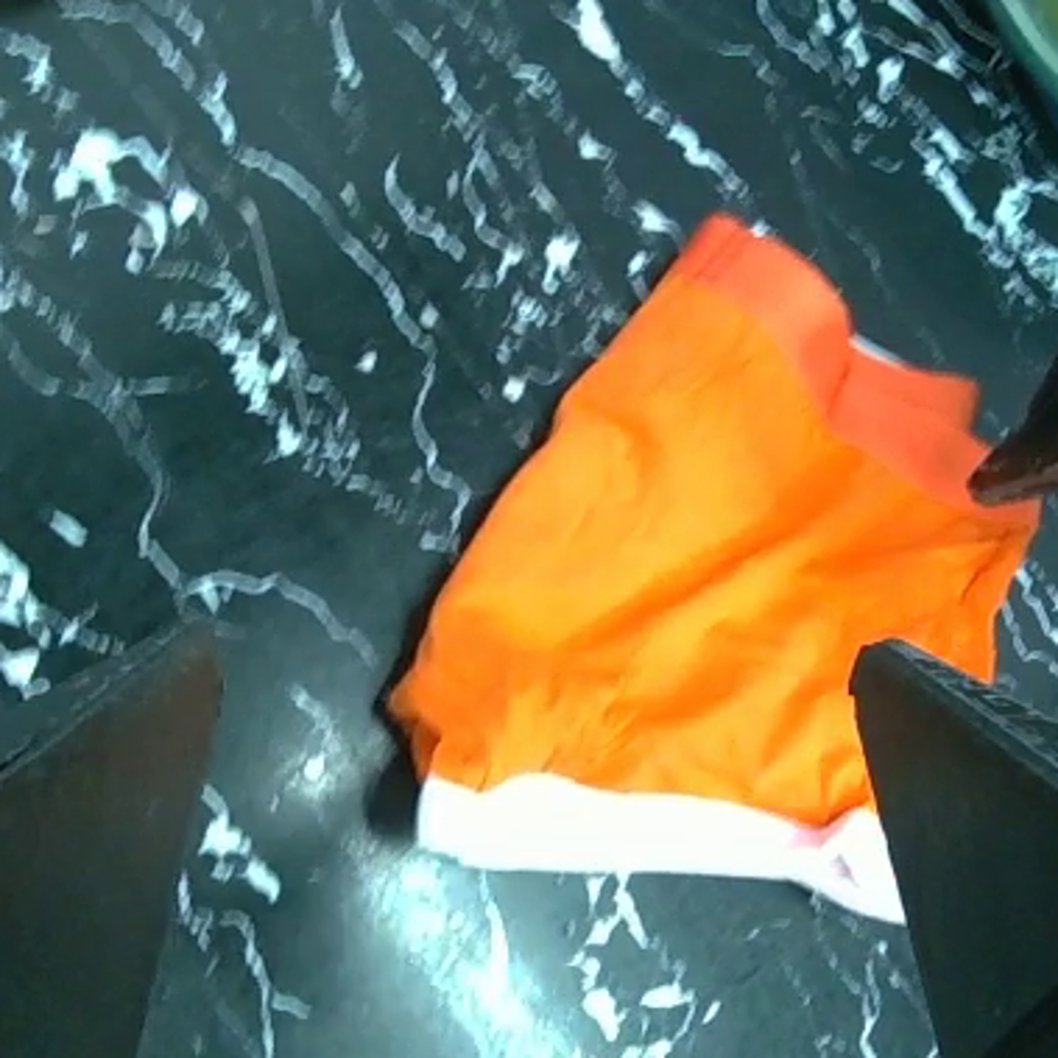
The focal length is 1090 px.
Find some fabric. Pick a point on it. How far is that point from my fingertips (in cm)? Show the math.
Where the fingertips would meet: pixel (542, 668), depth ≈ 14.9 cm
Fabric: pixel (741, 509), depth ≈ 34.7 cm
Forward = object depth − fingertip depth = 34.7 − 14.9 = 19.8 cm
Right of the fingertips ≈ 6.1 cm
Down from the fingertips ≈ -2.5 cm
Straight-line distance = √(forward² + right² + down²) = √(19.8² + 6.1² + (-2.5)²) = 20.9 cm
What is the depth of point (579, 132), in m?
0.395
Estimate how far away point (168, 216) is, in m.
0.334
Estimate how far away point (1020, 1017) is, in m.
0.099
